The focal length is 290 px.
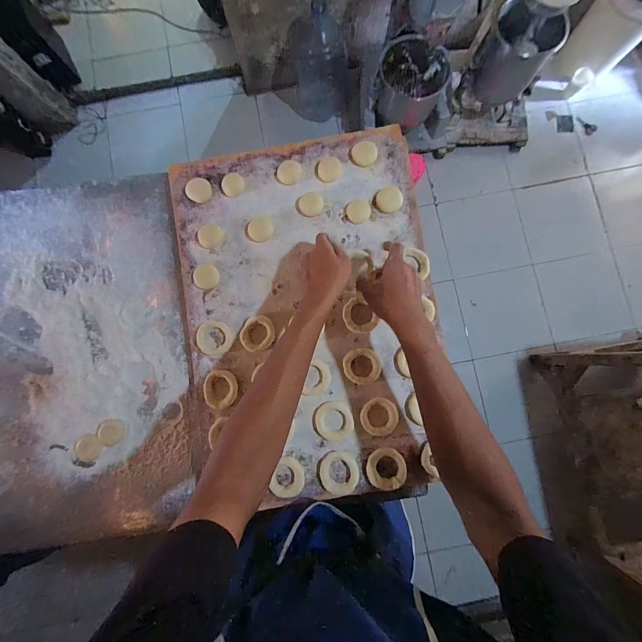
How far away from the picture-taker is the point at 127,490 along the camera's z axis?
500mm

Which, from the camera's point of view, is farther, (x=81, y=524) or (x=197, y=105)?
(x=197, y=105)

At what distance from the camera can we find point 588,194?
153.7 centimetres

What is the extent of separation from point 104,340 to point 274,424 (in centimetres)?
39.7

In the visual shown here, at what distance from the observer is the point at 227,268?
50.9cm

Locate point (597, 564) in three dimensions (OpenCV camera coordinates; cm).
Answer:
(116.6, 102.6, 123.1)

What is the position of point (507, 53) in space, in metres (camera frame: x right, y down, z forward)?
(0.760, -1.094, 1.193)

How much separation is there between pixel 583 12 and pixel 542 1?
85.0 centimetres

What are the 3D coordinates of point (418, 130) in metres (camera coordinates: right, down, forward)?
(0.475, -0.930, 1.429)

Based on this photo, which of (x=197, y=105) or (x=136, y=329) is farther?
(x=197, y=105)

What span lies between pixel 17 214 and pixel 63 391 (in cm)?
34.8

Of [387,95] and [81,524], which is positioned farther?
[387,95]

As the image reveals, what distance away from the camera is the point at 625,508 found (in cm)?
113.5

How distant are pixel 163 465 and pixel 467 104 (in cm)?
184.4

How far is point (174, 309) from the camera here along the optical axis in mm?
521

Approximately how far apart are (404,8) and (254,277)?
134.4 cm

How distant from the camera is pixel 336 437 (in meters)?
0.470

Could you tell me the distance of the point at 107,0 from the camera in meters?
1.753

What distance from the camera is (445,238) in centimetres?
146.0

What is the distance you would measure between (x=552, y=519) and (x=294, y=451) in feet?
5.316

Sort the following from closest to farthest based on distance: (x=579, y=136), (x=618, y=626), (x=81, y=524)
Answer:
(x=81, y=524), (x=618, y=626), (x=579, y=136)

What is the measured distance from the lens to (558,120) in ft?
5.183

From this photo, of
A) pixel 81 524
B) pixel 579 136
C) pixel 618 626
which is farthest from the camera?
pixel 579 136
